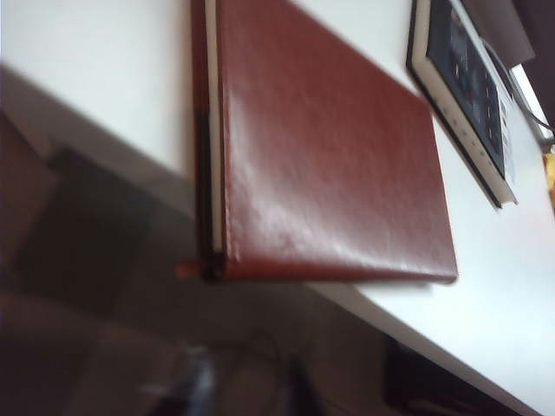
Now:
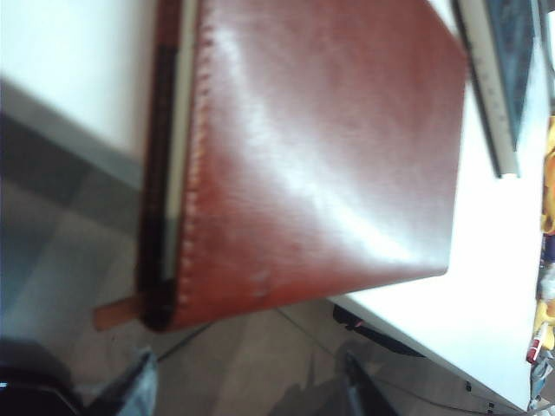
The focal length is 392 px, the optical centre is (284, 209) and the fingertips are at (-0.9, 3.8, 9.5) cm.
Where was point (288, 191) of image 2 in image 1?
[293, 197]
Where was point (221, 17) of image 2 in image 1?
[232, 88]
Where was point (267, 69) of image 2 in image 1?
[266, 118]
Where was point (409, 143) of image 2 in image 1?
[387, 166]
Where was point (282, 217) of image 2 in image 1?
[291, 213]
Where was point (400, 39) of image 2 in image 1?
[362, 94]
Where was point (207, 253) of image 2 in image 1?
[243, 228]
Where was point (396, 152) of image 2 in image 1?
[377, 172]
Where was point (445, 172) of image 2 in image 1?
[428, 190]
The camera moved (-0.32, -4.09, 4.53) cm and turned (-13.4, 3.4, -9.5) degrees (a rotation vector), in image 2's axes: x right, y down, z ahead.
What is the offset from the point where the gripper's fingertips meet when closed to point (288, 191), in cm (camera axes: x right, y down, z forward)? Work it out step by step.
Same point in image 1: (293, 197)
Lens distortion: small
Corrected for the turn = (293, 197) rotated by (13.4, -3.4, 9.5) degrees = (279, 103)
Parallax in y = 103 − 191 = -88 px
Pixels from centre = 103 − 209 = -106 px
Depth = (focal length × move down − pixels from centre × move ahead) / parallax = (392 × (-4.09) − (-106) × 4.53) / (-88) = (-1603.28 − (-480.18)) / (-88) = -1123.1 / (-88) = 12.8 cm
Right of the camera = (x − centre x) × depth / focal length = (288 − 284) × 12.8 / 392 = 0.1 cm
Down from the camera = (y − centre y) × depth / focal length = (191 − 209) × 12.8 / 392 = -0.6 cm
From the fingertips = (right, down, depth) − fingertips = (0.1, -0.6, 12.8) − (-0.9, 3.8, 9.5) = (1.0, -4.4, 3.3) cm
Would the fingertips close on that exact spot? no
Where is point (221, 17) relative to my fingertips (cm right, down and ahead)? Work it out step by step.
Same point in image 1: (232, 88)
Lens distortion: small
Corrected for the turn = (232, 88) rotated by (13.4, -3.4, 9.5) degrees = (232, -34)
Parallax in y = -34 − 17 = -51 px
Pixels from centre = -34 − 209 = -243 px
Depth = (focal length × move down − pixels from centre × move ahead) / parallax = (392 × (-4.09) − (-243) × 4.53) / (-51) = (-1603.28 − (-1100.79)) / (-51) = -502.49 / (-51) = 9.9 cm
Right of the camera = (x − centre x) × depth / focal length = (221 − 284) × 9.9 / 392 = -1.6 cm
Down from the camera = (y − centre y) × depth / focal length = (17 − 209) × 9.9 / 392 = -4.8 cm
From the fingertips = (right, down, depth) − fingertips = (-1.6, -4.8, 9.9) − (-0.9, 3.8, 9.5) = (-0.7, -8.6, 0.4) cm
Would the fingertips close on that exact spot? no
